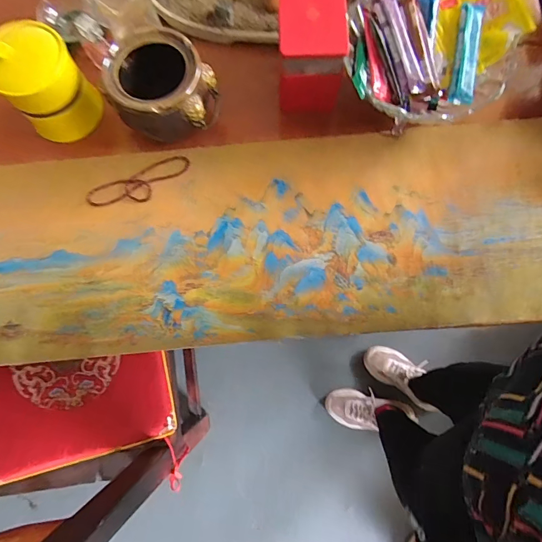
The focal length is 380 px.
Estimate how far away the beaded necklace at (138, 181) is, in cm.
56.9
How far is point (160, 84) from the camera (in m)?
0.49
